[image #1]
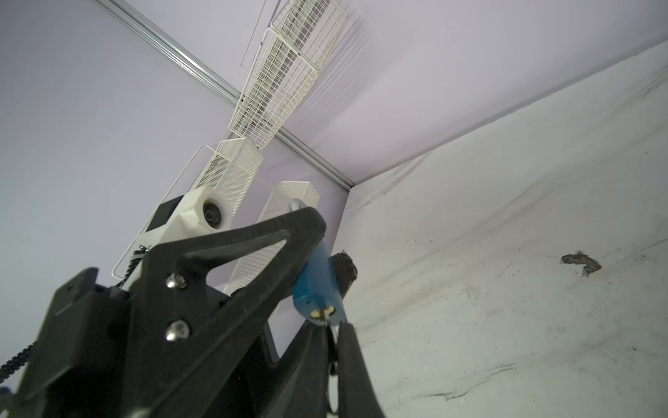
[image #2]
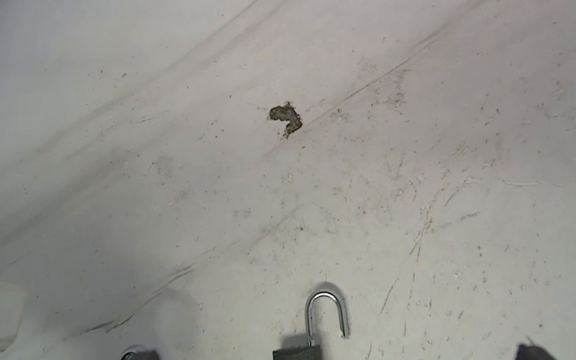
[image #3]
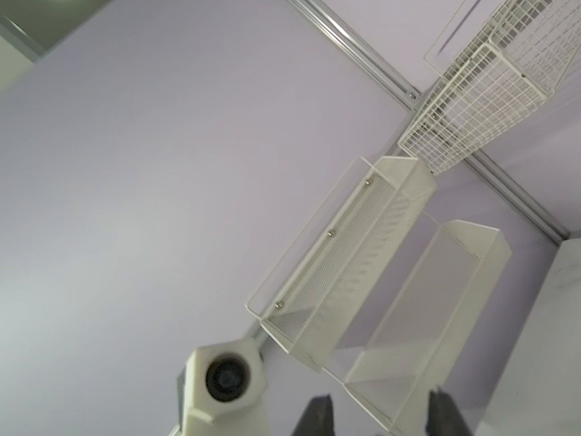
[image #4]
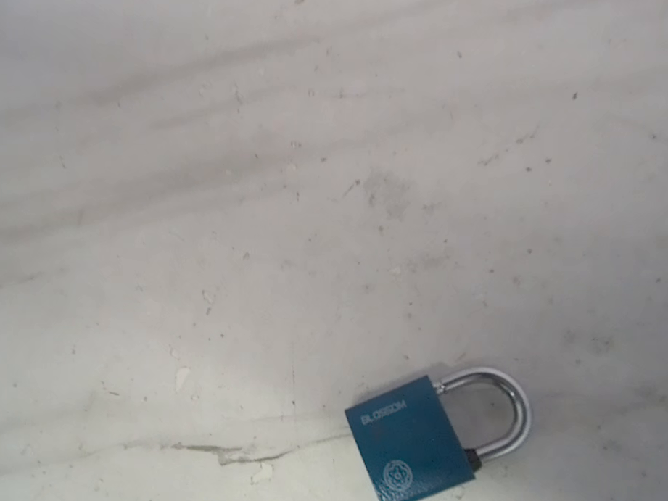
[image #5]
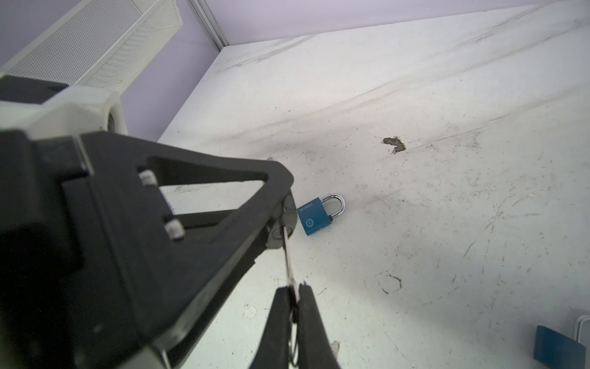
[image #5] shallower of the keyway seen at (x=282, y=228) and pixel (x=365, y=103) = keyway seen at (x=282, y=228)
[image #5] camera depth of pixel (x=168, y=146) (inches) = 3
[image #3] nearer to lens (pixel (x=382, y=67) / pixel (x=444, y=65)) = pixel (x=444, y=65)
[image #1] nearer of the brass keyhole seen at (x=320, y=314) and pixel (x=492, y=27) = brass keyhole seen at (x=320, y=314)
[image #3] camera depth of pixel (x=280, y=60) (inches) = 29
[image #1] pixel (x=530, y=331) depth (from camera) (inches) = 11
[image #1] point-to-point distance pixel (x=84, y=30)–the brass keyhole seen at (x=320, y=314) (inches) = 31
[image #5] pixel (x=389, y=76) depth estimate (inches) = 14
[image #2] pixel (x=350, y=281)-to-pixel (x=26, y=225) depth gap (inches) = 7
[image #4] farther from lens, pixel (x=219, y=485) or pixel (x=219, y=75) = pixel (x=219, y=75)
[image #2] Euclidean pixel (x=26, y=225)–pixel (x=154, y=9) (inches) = 9
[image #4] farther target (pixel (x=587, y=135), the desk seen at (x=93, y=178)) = desk seen at (x=93, y=178)
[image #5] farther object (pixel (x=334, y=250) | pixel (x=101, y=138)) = pixel (x=334, y=250)
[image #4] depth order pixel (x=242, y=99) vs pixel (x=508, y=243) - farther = pixel (x=242, y=99)
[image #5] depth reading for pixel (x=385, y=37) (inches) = 16
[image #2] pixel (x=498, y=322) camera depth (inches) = 9
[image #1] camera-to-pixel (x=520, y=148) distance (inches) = 15
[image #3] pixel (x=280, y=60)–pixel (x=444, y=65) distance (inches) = 12
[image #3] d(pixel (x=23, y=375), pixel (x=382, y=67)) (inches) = 29
